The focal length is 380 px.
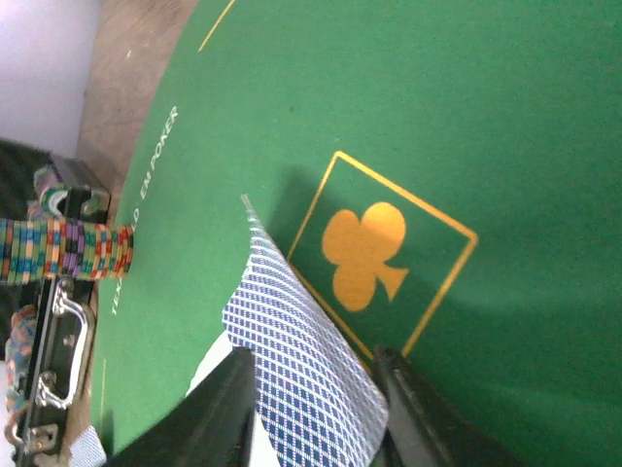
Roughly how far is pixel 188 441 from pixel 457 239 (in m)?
0.068

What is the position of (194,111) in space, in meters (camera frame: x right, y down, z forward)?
(-0.065, -0.069, 0.214)

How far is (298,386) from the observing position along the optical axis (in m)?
0.094

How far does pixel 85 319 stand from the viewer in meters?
0.329

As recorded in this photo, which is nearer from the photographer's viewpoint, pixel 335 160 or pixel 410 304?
pixel 410 304

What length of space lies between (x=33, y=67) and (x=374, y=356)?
65.6cm

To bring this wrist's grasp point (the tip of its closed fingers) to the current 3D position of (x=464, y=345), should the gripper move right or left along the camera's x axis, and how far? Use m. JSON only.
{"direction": "right", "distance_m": 0.033}

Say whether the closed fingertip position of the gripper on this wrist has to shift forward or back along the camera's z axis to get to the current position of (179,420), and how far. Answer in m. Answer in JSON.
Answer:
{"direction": "back", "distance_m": 0.035}

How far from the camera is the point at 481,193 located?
0.085m

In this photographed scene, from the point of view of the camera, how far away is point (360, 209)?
0.365 ft

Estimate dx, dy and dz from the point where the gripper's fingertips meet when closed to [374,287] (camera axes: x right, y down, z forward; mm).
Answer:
(16, -20, 9)

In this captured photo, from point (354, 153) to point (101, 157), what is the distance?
0.369m

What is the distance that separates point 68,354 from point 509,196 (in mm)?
417

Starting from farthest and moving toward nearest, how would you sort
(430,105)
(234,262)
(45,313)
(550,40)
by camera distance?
(45,313) > (234,262) > (430,105) > (550,40)

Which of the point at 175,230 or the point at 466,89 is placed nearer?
the point at 466,89

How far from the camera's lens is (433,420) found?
0.061m

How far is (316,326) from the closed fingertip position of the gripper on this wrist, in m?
0.012

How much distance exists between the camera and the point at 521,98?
0.264ft

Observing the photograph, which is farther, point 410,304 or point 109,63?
point 109,63

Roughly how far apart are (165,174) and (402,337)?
7.61 inches

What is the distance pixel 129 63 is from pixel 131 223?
17.1 cm

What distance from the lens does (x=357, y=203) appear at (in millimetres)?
113

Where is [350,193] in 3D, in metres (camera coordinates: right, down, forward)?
(0.012, -0.012, 0.115)

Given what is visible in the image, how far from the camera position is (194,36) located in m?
0.229

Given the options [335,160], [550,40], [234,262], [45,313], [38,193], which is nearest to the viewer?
[550,40]

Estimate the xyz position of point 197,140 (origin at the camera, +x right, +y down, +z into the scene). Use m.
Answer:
(-0.061, -0.051, 0.206)

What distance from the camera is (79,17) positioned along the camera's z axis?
21.94 inches
